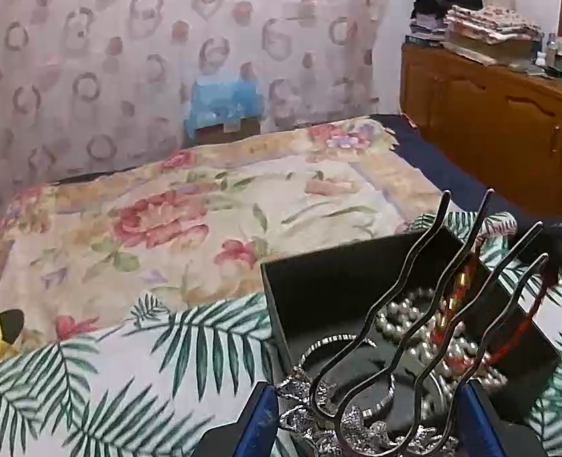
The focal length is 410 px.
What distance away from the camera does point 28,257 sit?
91.7 centimetres

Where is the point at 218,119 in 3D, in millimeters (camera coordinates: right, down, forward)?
(-307, -515, 1877)

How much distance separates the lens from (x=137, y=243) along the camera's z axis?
3.072 ft

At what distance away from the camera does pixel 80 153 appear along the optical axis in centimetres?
185.3

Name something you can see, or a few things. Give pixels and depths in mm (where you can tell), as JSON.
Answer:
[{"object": "open black jewelry box", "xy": [304, 287], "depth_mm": 253}, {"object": "wooden cabinet", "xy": [537, 135], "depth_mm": 1271}, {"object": "silver hair comb", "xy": [371, 440], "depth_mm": 115}, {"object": "palm-leaf cloth", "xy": [105, 407], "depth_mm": 232}, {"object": "pearl necklace", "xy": [417, 314]}, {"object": "floral bed", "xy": [185, 214], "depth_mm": 1028}]

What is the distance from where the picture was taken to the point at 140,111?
1.863 metres

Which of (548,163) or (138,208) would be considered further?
(548,163)

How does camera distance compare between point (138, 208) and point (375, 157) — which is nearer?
point (138, 208)

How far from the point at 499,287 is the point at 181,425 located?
0.205 metres

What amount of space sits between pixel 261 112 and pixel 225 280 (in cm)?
134.1

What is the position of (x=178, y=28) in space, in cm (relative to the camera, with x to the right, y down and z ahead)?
(-52.4, -94.2, 173.6)

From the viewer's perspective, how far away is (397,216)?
907 mm

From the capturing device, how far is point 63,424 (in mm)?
223

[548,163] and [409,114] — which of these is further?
[409,114]

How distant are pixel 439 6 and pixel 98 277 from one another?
1886 mm

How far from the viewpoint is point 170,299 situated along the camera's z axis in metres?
0.730

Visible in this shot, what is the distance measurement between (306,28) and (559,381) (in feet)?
6.533

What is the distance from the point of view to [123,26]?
5.383 feet
